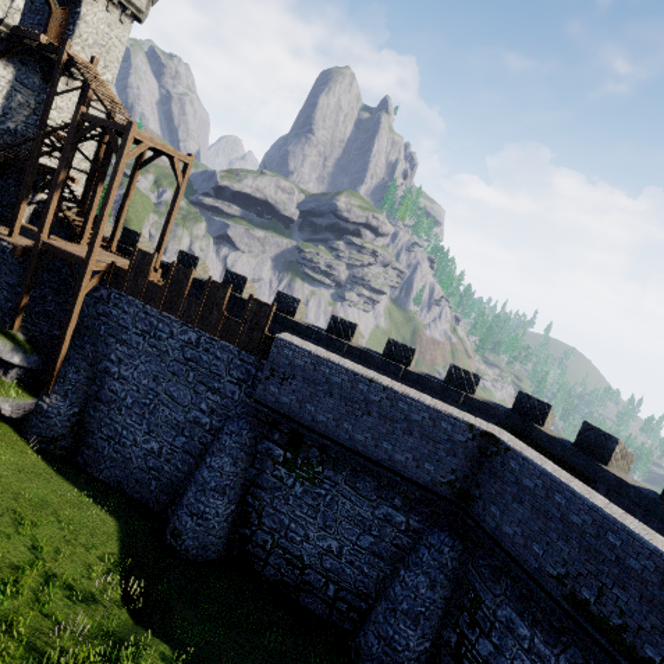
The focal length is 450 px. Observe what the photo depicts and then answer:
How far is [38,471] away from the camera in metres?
17.9

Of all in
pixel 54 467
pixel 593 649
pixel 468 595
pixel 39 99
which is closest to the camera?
pixel 593 649

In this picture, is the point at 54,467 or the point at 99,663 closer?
the point at 99,663

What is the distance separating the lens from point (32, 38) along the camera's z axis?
65.6 ft

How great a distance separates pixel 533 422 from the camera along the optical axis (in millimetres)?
17915

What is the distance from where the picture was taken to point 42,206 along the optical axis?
2609 centimetres

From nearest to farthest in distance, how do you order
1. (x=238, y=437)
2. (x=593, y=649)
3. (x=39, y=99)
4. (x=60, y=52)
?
(x=593, y=649), (x=238, y=437), (x=60, y=52), (x=39, y=99)

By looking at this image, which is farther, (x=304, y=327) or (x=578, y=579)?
(x=304, y=327)

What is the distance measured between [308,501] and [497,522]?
6.80m

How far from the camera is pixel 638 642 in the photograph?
10.1m

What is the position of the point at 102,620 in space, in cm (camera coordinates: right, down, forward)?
(-639, 795, 1307)

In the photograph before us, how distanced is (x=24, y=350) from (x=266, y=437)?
11635 millimetres

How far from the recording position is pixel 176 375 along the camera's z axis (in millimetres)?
18787

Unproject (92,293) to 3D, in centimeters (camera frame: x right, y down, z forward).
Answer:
(-1080, -181, 2003)

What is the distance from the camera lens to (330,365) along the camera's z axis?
16071 mm

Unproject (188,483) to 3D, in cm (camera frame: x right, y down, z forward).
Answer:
(-574, 601, 1840)

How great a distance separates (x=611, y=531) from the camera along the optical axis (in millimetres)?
10924

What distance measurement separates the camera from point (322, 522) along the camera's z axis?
17.0 m

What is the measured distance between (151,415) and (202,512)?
15.9 ft

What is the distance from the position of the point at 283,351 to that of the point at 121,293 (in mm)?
8313

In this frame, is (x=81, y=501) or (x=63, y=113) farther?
(x=63, y=113)

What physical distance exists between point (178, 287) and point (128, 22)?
1952cm

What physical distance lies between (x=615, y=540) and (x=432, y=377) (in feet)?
30.5
